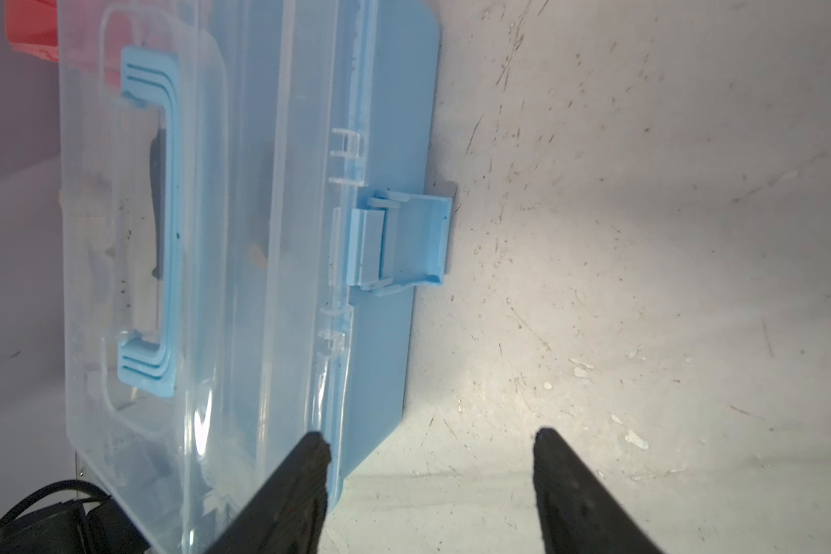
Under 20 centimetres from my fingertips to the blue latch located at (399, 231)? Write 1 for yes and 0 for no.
1

